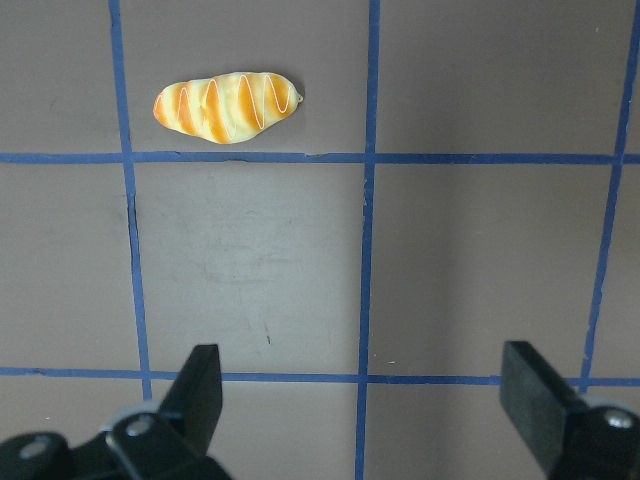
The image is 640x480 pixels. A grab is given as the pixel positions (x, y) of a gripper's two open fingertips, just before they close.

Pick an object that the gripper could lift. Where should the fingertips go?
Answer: [[223, 64], [234, 153]]

